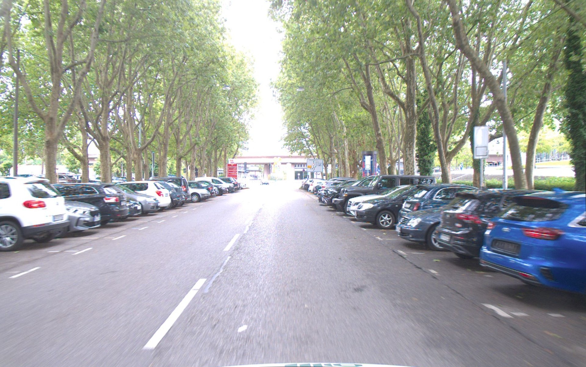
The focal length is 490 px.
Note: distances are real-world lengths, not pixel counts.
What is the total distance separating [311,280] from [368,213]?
8.79 m

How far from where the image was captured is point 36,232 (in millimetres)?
11390

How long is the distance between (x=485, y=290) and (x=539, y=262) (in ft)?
3.85

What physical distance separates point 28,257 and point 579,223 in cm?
1031

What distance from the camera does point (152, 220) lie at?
2000 cm

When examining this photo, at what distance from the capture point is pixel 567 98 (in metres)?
24.7

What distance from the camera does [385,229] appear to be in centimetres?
1619

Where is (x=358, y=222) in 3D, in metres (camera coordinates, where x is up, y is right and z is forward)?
(-1.50, 2.24, 18.34)

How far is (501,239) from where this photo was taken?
711cm

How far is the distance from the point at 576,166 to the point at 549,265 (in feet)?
68.8

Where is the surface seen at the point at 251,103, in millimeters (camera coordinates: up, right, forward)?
(11046, -7016, 73960)

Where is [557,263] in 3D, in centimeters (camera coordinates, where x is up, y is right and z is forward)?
(-98, 323, 613)

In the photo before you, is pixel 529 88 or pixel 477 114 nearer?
pixel 529 88

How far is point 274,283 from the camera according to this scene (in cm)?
746

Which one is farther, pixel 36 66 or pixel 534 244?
pixel 36 66

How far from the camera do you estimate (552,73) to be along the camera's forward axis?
28.5m

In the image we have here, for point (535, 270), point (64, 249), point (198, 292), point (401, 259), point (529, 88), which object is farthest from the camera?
point (529, 88)

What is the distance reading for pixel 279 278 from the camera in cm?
784

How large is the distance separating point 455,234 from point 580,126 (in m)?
18.6

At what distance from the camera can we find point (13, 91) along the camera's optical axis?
3718cm

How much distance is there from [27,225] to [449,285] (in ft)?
30.7

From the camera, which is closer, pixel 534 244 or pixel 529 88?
pixel 534 244

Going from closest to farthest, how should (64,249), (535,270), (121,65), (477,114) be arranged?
(535,270) < (64,249) < (121,65) < (477,114)
